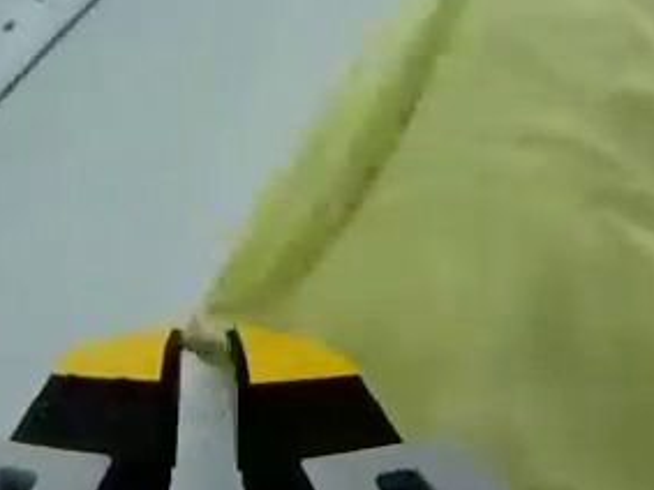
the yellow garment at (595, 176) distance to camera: 157 mm
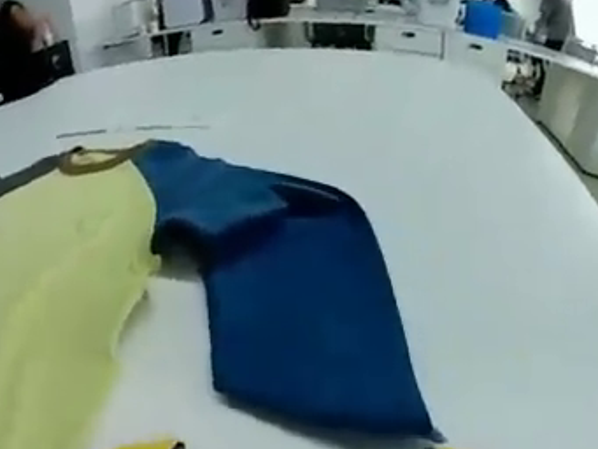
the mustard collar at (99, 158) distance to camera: 401 mm
